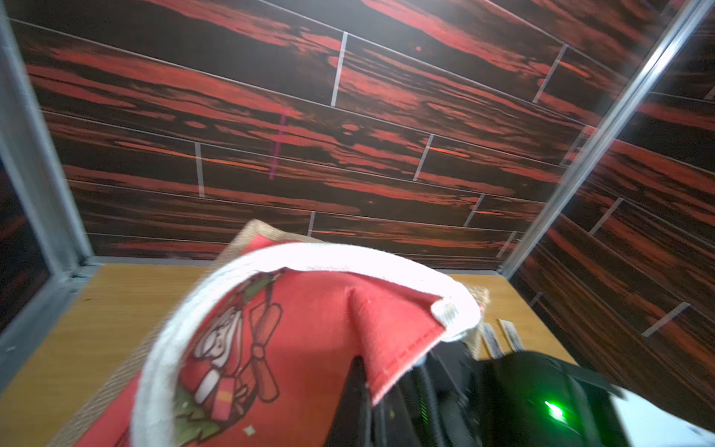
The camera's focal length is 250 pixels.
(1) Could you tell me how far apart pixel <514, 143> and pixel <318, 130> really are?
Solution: approximately 48.3 cm
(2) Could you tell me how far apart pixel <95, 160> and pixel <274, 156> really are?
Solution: approximately 28.6 cm
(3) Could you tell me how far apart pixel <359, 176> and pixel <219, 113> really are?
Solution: approximately 28.4 cm
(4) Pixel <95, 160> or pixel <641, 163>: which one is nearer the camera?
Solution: pixel <95, 160>
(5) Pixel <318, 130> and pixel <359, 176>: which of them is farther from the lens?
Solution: pixel <359, 176>
